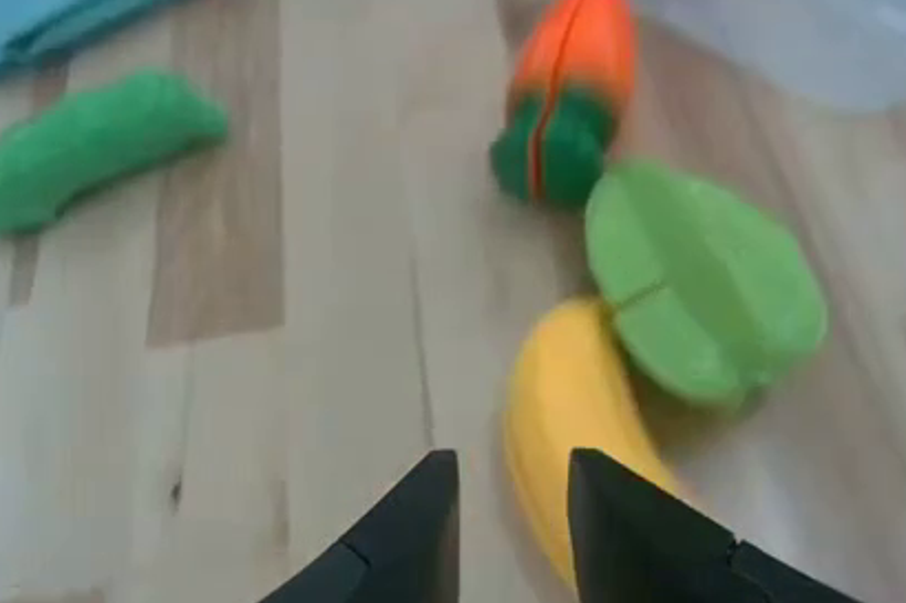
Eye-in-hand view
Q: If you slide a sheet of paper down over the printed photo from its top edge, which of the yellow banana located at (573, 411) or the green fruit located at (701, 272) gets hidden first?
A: the green fruit
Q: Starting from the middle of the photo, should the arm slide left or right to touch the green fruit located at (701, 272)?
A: right
